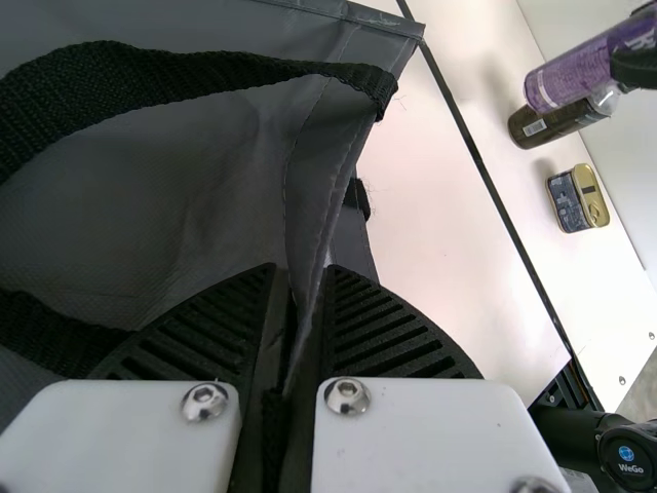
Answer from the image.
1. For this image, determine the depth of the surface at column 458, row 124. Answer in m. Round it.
0.56 m
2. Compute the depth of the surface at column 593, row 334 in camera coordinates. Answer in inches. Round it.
24 in
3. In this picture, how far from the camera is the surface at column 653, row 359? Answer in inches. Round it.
26 in
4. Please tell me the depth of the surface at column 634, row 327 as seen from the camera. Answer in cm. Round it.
66 cm
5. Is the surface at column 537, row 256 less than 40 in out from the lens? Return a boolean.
true
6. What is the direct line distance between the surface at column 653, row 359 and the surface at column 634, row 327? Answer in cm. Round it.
7 cm
